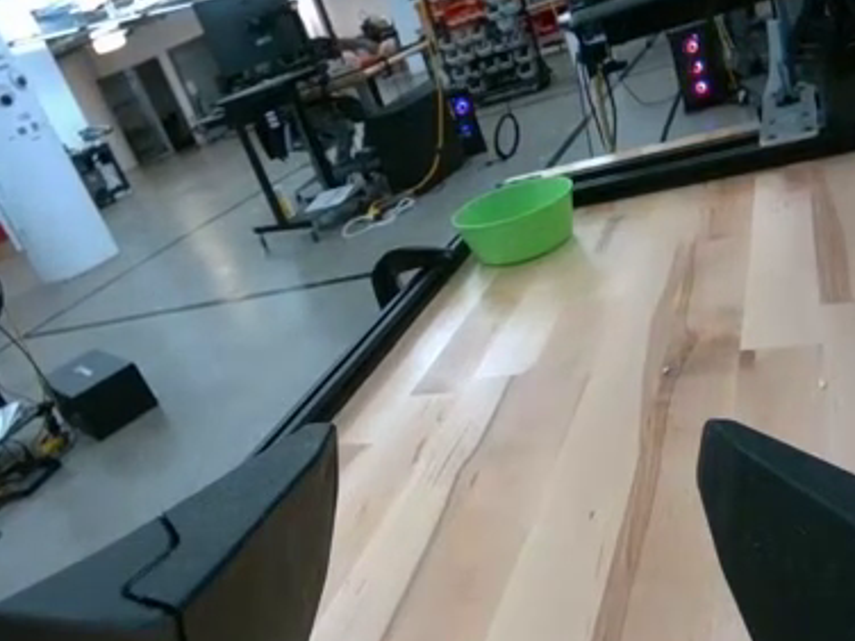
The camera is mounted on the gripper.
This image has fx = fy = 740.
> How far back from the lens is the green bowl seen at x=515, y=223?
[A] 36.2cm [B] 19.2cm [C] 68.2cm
[C] 68.2cm
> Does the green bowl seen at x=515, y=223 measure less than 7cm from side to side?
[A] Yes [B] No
[B] No
